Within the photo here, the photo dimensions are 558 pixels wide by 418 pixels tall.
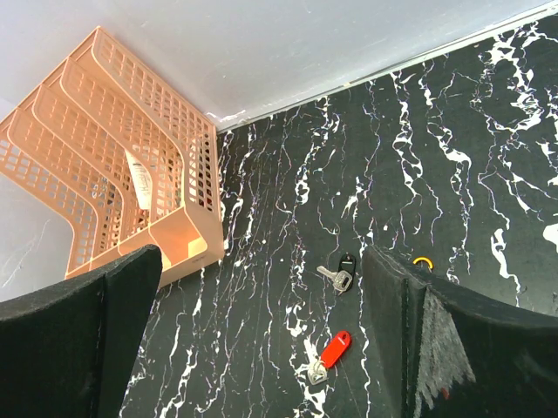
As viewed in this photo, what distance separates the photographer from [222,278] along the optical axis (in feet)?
1.804

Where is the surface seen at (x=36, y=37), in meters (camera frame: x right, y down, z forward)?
(-0.421, -0.303, 0.587)

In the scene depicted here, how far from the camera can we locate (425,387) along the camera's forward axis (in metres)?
0.089

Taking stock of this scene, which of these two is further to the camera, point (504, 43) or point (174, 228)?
point (174, 228)

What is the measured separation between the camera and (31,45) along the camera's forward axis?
606 mm

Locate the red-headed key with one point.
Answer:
[334, 348]

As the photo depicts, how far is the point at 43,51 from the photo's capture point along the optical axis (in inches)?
24.23

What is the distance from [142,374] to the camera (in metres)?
0.565

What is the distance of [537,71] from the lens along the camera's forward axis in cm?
40.1

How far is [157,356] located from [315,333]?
11.58 inches

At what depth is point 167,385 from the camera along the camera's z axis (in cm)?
52.4

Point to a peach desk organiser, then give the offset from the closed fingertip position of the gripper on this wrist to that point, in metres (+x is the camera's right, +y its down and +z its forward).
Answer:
(131,174), offset (-0.284, -0.091, 0.523)

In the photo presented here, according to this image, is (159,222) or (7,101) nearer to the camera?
(159,222)

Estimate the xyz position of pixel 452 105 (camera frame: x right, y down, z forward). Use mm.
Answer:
(227, -139, 445)

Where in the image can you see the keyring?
[423, 261]

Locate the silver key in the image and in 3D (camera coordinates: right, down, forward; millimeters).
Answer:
(336,278), at (72, 84, 436)

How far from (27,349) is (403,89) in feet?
1.749

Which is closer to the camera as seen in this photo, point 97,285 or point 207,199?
point 97,285

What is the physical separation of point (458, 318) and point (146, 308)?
10.6 centimetres

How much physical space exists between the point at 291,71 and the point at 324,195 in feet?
0.782

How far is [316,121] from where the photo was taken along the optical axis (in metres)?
0.573
